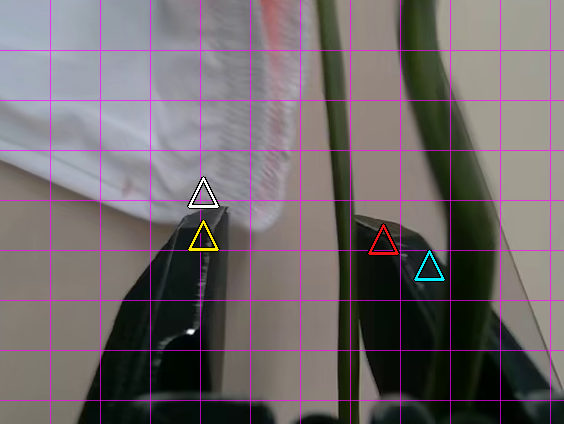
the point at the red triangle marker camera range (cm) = 7.8
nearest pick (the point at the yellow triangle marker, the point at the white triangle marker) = point at the yellow triangle marker
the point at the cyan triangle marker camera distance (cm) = 7.2
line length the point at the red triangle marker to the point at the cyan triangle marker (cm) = 0.9
